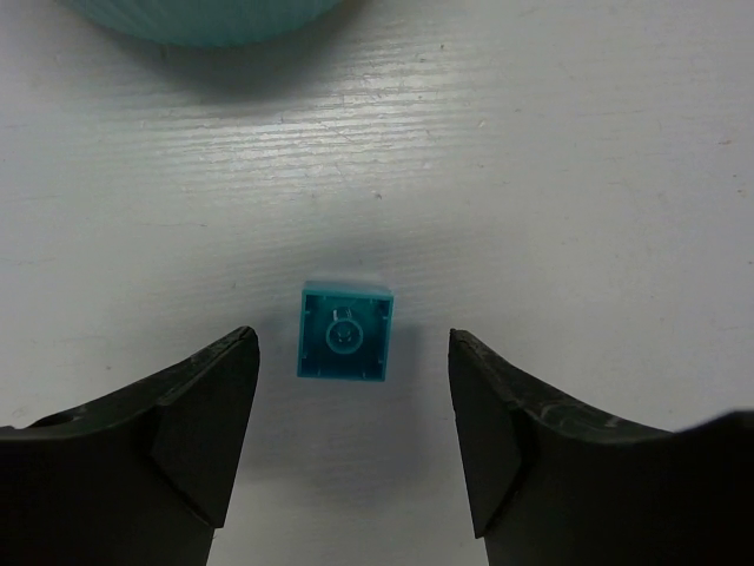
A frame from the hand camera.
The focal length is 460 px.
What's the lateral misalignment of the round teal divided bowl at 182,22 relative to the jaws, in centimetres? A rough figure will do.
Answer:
4 cm to the left.
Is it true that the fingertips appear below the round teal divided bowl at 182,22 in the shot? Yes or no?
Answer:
Yes.
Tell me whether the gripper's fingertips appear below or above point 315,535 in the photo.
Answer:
Above.
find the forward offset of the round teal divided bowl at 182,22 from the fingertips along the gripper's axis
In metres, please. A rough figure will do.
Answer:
Approximately 0.04 m.
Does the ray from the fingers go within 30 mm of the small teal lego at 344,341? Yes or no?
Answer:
Yes.
